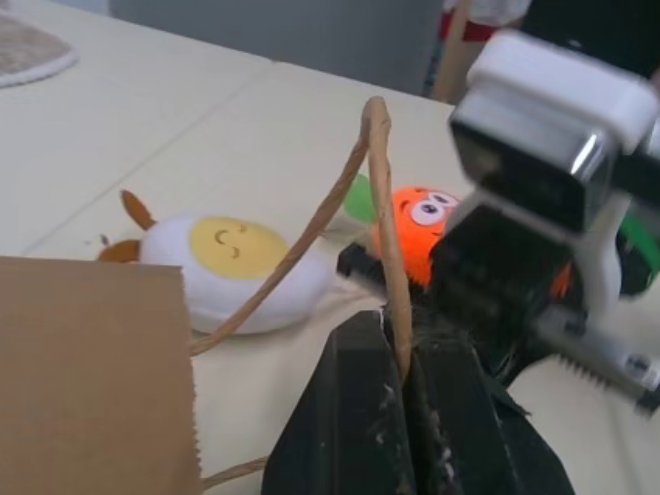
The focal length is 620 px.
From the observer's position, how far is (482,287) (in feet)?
0.56

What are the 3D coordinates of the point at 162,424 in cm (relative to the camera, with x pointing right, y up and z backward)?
(-2.9, -3.1, -10.5)

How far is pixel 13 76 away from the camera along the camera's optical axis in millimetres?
504

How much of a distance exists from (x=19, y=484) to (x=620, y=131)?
0.13 metres

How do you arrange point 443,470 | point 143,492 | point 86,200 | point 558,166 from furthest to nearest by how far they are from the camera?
point 86,200 → point 558,166 → point 143,492 → point 443,470

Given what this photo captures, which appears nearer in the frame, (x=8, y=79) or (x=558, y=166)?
(x=558, y=166)

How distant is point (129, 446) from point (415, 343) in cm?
5.5

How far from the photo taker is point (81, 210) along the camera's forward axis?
0.37 m

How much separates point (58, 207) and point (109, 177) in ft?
0.16

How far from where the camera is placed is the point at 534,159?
13.6 cm

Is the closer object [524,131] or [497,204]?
[524,131]

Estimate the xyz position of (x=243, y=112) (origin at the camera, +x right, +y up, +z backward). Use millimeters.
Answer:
(-75, 116, -536)

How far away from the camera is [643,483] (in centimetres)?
26.5

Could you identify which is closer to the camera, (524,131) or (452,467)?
(452,467)

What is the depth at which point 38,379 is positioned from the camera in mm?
107

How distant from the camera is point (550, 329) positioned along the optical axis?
18.7 cm

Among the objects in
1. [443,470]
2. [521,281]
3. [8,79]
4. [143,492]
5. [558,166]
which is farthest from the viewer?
[8,79]

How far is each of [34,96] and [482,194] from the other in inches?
16.71

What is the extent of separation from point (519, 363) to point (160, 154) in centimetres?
33.2

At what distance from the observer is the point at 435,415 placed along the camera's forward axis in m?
0.06

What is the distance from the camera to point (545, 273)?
173 millimetres

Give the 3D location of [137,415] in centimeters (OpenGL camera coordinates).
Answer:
(-3.4, -2.9, -10.6)

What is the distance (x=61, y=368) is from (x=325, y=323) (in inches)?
8.67
